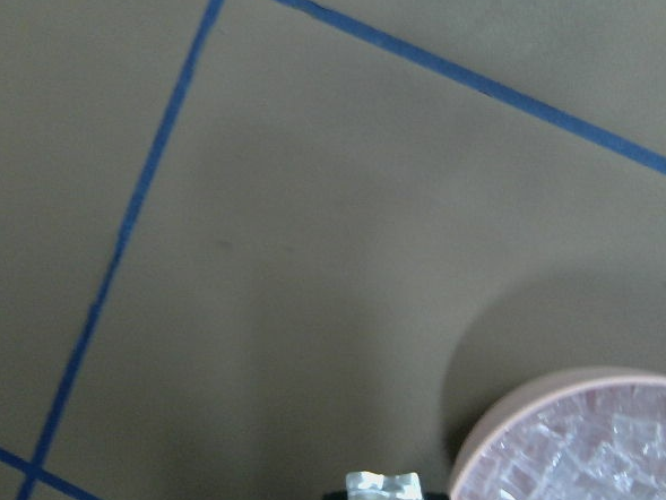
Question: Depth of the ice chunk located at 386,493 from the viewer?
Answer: 0.153 m

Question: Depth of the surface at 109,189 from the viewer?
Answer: 0.381 m

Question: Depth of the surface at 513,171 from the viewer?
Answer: 0.347 m

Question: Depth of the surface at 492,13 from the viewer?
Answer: 0.337 m

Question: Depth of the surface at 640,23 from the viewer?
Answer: 0.327 m

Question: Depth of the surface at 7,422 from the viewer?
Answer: 0.414 m

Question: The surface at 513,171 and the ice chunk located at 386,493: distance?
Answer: 0.253 m

